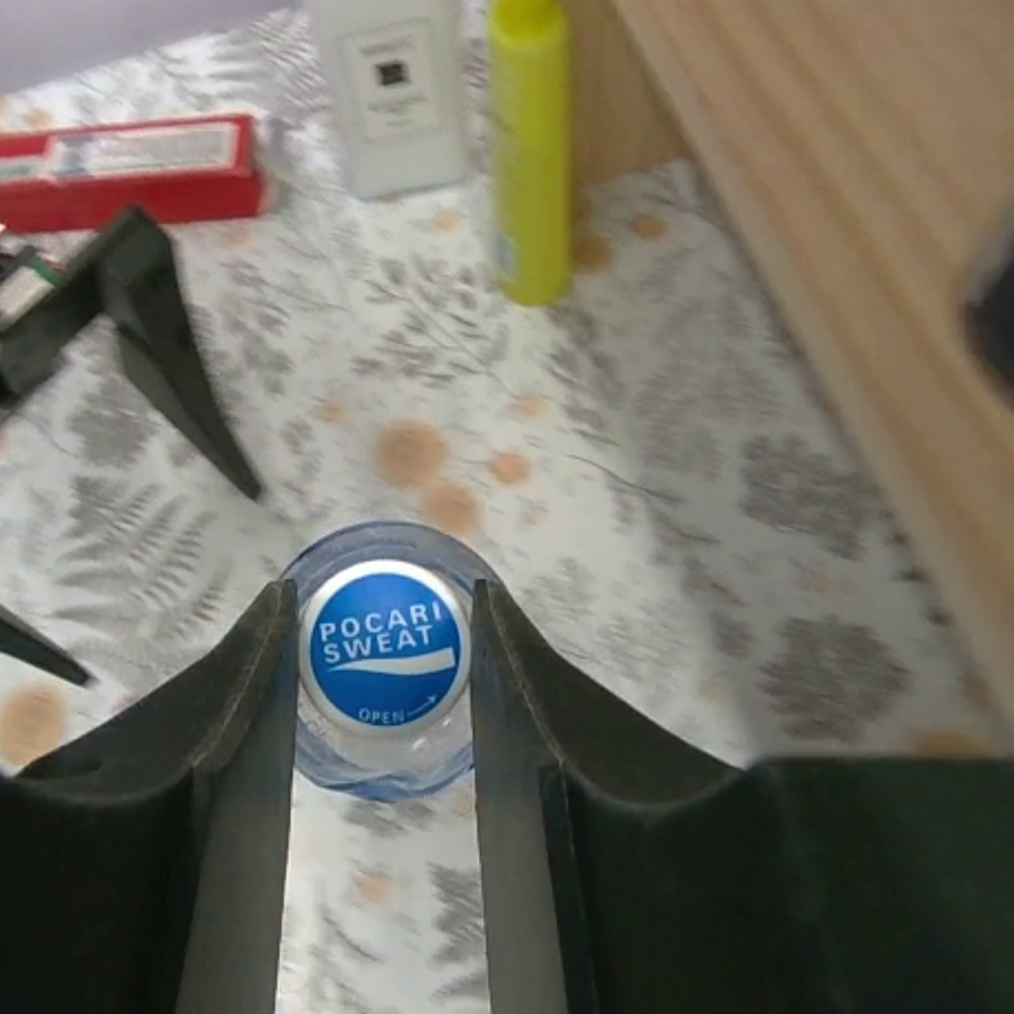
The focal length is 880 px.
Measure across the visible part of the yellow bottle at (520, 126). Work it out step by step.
Real size ≈ 3.2 cm
Edge pixels: (493, 127), (566, 125)
Size in pixels = √((566 - 493)² + (127 - 125)²) = 73 px
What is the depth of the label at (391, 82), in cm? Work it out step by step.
Real size ≈ 4.4 cm
Edge pixels: (355, 91), (435, 72)
Size in pixels = √((435 - 355)² + (91 - 72)²) = 82 px
Distance = focal length · real size / size in pixels = 880 · 4.4 / 82 = 47.2 cm
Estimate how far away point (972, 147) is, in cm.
24.0
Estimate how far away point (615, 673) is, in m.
0.407
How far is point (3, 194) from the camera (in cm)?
54.5
